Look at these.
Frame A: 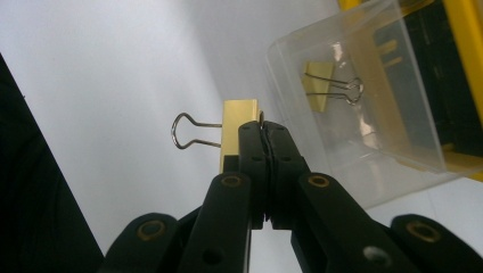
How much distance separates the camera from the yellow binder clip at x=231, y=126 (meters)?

0.125 m

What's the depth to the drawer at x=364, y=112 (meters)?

0.251 m

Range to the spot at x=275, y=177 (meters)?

0.082 m

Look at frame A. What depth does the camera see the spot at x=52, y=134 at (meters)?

0.253 m

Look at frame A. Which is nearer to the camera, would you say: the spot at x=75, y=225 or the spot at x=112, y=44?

The spot at x=112, y=44

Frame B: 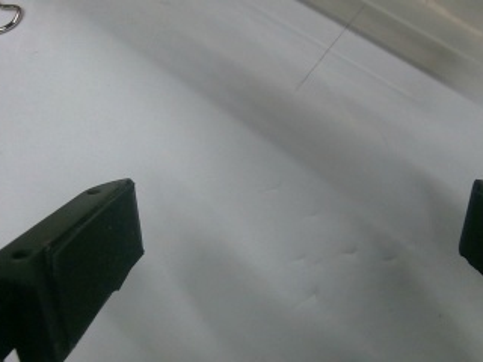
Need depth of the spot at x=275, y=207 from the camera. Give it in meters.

0.119 m

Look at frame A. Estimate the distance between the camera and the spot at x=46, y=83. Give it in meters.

0.247 m

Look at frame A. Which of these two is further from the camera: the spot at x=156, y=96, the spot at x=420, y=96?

The spot at x=156, y=96

